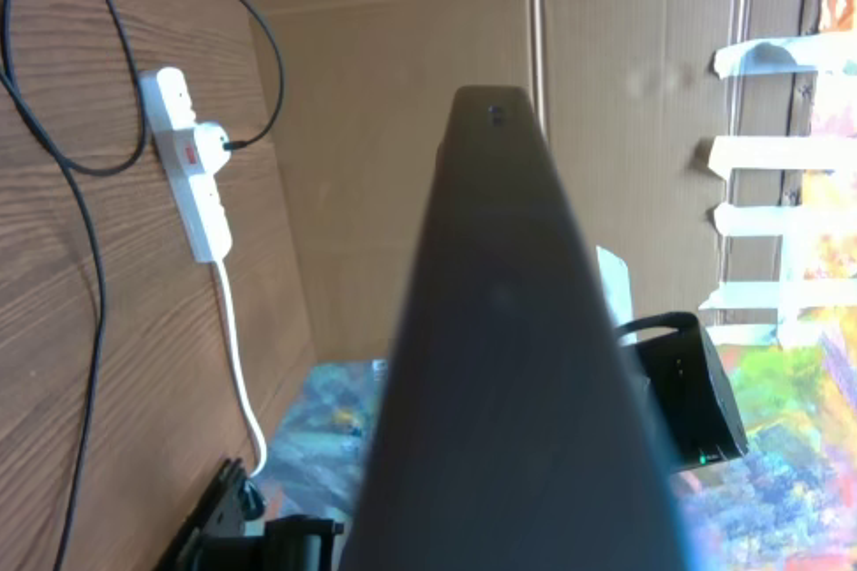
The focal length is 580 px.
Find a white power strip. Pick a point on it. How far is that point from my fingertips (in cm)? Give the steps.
Where the fingertips would meet: at (439, 521), depth ≈ 9.5 cm
White power strip: at (187, 140), depth ≈ 57.7 cm
Ahead = object depth − fingertip depth = 57.7 − 9.5 = 48.2 cm
Right of the fingertips ≈ -26.0 cm
Down from the fingertips ≈ -21.5 cm
Straight-line distance = √(ahead² + right² + down²) = √(48.2² + (-26.0)² + (-21.5)²) = 58.8 cm
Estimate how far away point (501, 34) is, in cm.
86.9
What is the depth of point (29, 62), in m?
0.43
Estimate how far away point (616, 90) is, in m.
0.90
